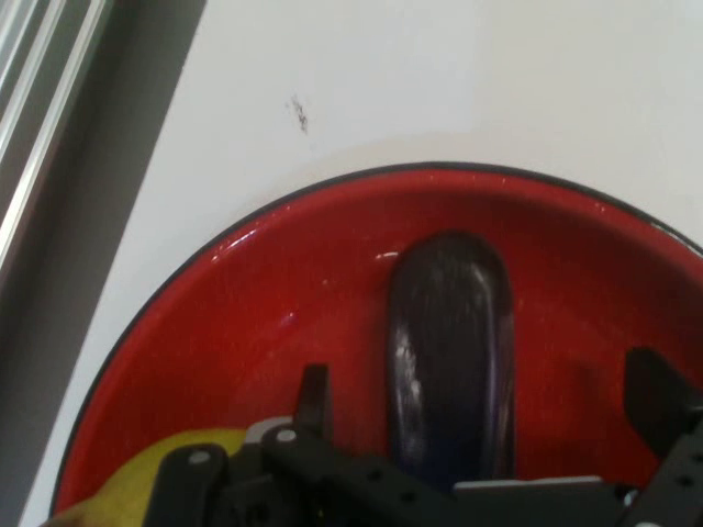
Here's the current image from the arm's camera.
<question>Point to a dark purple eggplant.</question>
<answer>450,342</answer>
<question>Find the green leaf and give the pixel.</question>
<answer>Can't see any green leaf.</answer>
